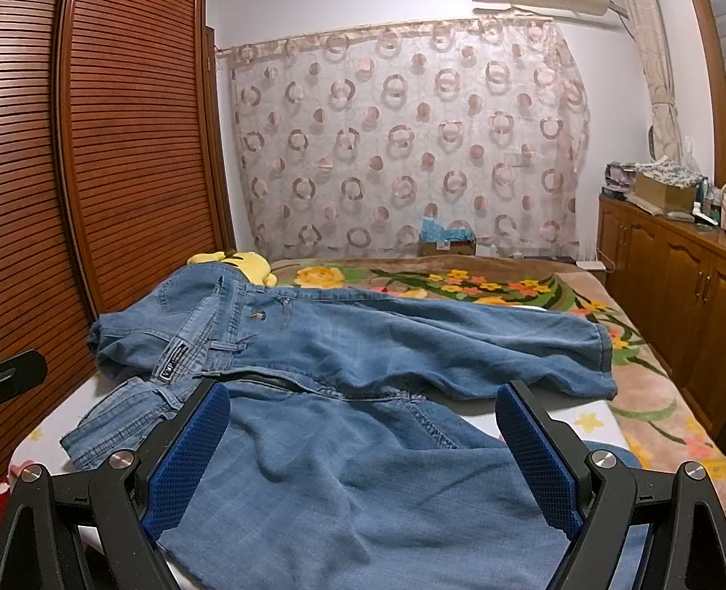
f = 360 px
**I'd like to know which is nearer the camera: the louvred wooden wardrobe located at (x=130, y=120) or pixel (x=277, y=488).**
pixel (x=277, y=488)

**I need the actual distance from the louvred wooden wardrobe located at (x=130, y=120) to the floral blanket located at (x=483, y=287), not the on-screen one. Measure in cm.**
about 128.0 cm

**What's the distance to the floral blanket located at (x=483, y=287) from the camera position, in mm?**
about 1237 mm

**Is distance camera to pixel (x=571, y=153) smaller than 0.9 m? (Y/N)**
N

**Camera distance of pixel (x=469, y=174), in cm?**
about 204.6 cm

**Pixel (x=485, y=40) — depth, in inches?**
about 69.1 in

